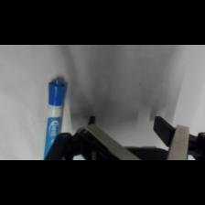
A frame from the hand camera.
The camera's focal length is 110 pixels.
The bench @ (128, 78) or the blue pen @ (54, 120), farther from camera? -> bench
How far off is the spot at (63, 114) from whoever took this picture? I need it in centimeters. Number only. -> 14.4
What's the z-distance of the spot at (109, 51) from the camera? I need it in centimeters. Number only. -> 12.8
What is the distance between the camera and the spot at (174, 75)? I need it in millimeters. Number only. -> 153
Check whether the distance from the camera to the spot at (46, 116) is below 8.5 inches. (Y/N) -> Y
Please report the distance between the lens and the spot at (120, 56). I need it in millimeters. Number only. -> 132
